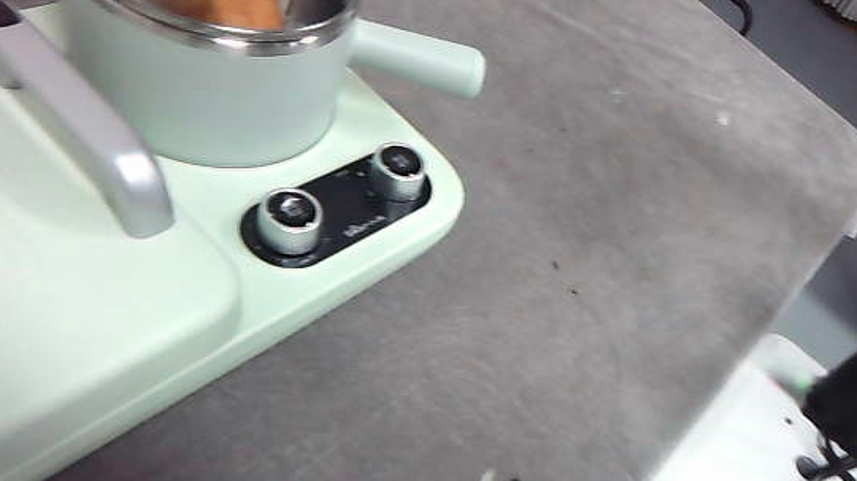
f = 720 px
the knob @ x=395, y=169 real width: 3.3 cm
